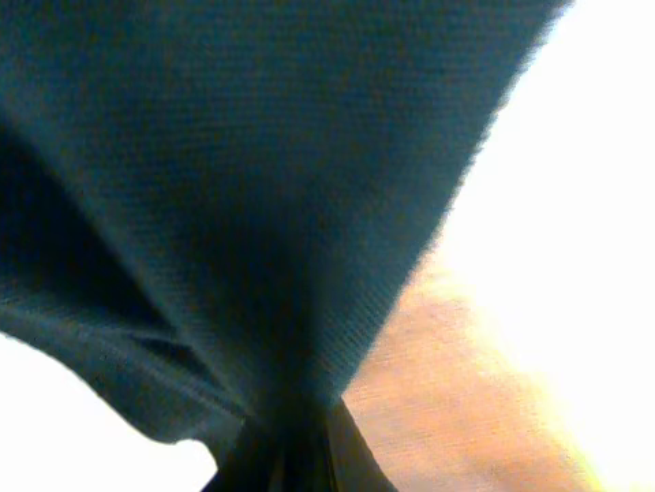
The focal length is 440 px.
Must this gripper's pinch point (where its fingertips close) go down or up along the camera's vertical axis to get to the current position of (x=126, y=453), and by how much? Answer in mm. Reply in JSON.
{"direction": "down", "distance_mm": 22}

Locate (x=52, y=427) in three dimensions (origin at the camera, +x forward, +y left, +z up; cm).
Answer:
(11.0, 7.2, -4.7)

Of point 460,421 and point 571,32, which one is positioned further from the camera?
point 460,421

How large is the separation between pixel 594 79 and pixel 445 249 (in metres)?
0.03

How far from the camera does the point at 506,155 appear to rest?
0.07 metres

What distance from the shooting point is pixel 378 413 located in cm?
11.2

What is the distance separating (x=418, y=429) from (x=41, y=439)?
3.96 inches

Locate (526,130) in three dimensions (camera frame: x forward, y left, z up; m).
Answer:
(0.072, -0.031, 0.018)

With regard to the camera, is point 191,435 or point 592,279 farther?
point 191,435

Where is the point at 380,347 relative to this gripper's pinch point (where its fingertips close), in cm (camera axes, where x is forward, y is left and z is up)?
(0.3, -1.8, 1.2)

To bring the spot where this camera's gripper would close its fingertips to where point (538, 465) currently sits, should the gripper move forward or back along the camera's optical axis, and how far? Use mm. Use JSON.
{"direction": "forward", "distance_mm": 34}

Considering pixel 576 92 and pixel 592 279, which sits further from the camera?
pixel 592 279

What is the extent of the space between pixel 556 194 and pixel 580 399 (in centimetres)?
6.1

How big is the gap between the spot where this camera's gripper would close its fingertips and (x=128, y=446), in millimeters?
54

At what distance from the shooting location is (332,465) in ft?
0.20

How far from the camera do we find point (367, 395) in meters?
0.11

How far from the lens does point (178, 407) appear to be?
105mm

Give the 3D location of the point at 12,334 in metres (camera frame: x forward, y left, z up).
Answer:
(0.091, 0.068, -0.019)

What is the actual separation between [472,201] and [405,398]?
2.18 inches

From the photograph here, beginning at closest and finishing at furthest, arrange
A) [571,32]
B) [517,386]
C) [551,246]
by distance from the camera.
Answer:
[571,32] → [551,246] → [517,386]

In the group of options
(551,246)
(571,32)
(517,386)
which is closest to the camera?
(571,32)

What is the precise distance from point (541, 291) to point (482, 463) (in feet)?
0.21

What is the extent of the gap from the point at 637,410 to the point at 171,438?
11.8 centimetres

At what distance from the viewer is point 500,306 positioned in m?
0.09

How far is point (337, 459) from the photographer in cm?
6.2

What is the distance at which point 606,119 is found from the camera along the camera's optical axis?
2.81 inches

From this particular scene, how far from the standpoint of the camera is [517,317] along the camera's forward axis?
9.5cm
